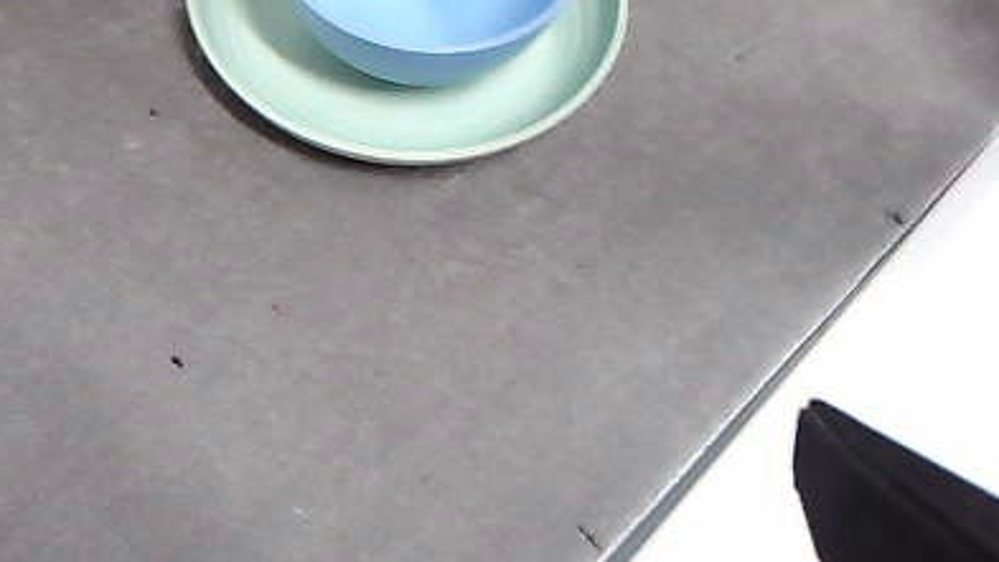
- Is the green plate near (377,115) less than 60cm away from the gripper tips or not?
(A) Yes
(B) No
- A
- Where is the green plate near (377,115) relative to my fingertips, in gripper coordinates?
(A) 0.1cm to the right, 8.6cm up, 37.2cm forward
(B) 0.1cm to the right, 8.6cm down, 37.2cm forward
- B
